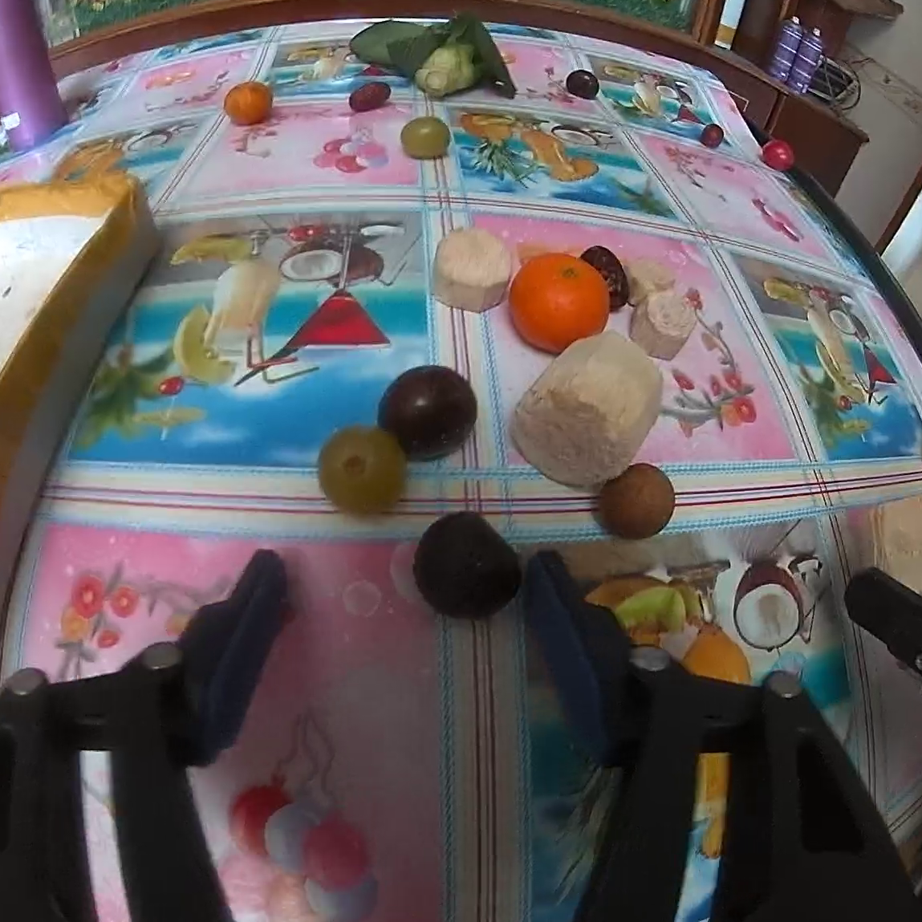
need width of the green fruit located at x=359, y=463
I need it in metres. 0.021m
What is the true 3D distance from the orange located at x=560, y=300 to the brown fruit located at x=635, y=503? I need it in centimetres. 6.9cm
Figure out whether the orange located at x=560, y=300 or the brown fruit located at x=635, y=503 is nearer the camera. the brown fruit
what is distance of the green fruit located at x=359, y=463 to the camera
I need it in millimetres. 117mm
